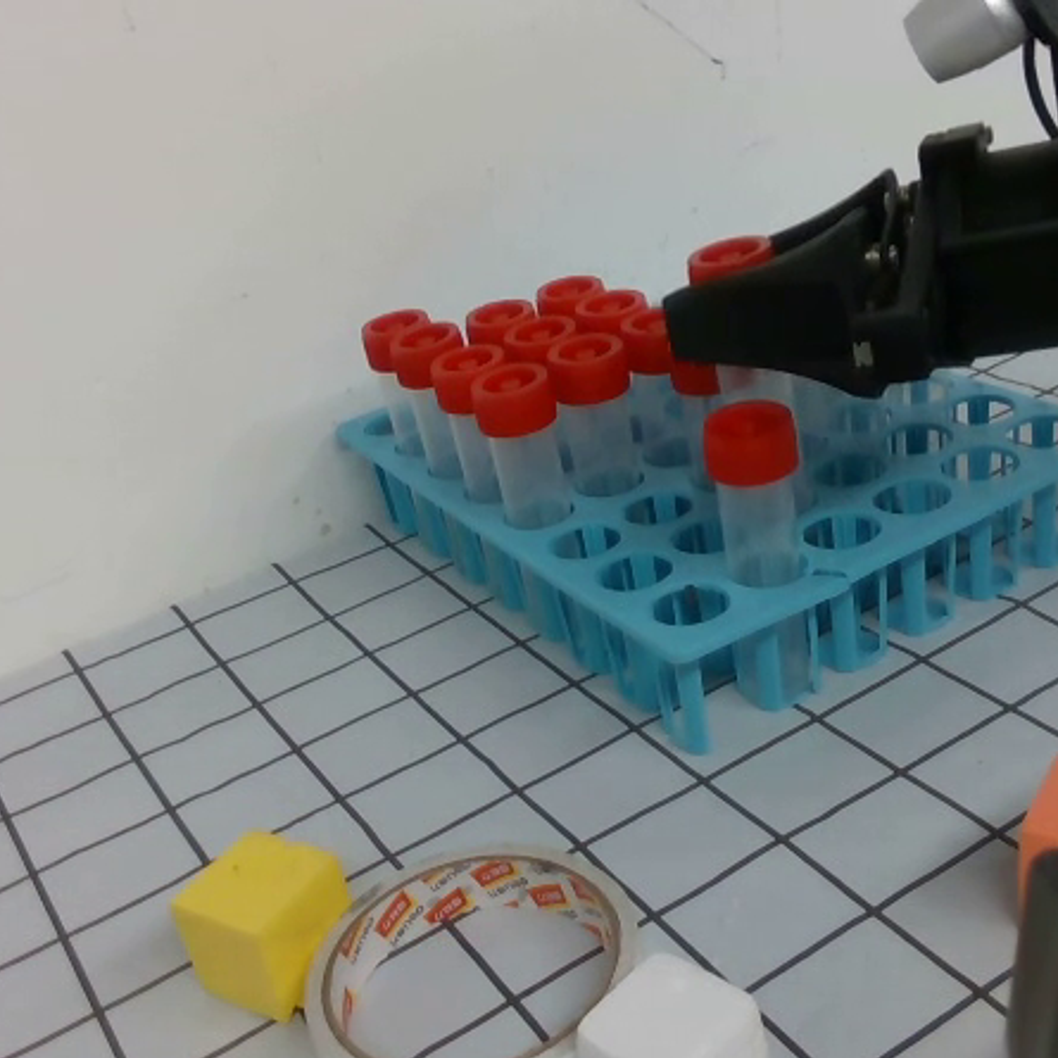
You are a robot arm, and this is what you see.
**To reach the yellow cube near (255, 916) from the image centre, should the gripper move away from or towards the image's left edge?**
towards

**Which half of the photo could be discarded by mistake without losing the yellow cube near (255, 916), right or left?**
right

